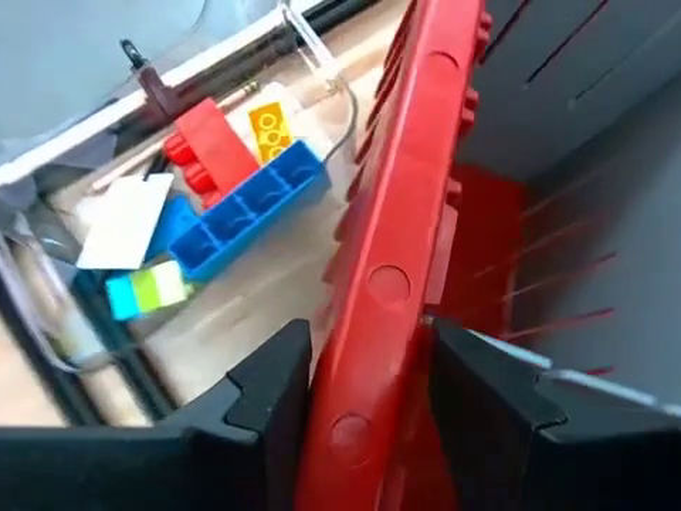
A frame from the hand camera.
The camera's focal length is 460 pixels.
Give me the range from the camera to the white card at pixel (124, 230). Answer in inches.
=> About 14.7 inches.
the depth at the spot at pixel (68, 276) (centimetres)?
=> 38.0 centimetres, roughly.
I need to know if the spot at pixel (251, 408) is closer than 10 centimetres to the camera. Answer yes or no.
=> yes
